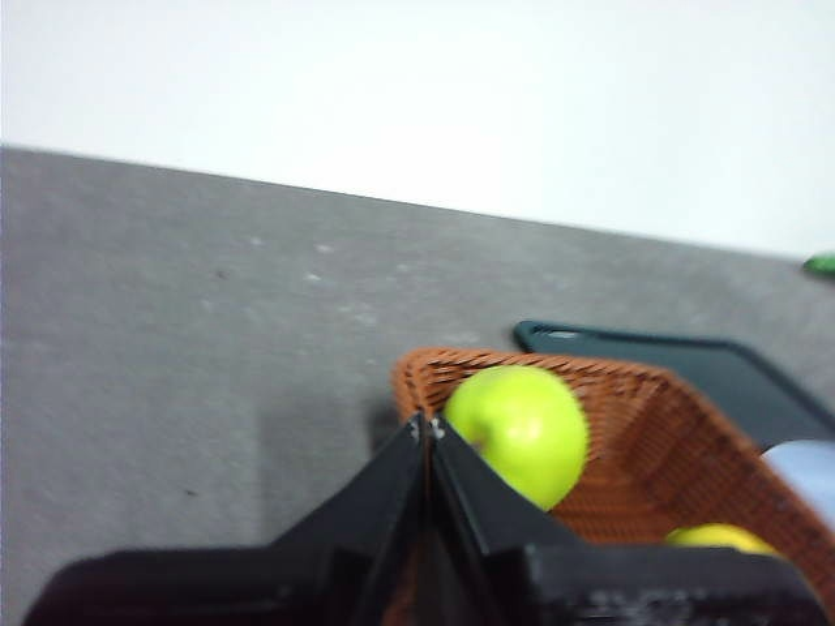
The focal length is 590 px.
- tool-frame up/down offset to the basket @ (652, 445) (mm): down: 133
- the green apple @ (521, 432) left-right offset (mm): right: 42
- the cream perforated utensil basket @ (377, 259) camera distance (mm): can't see any cream perforated utensil basket
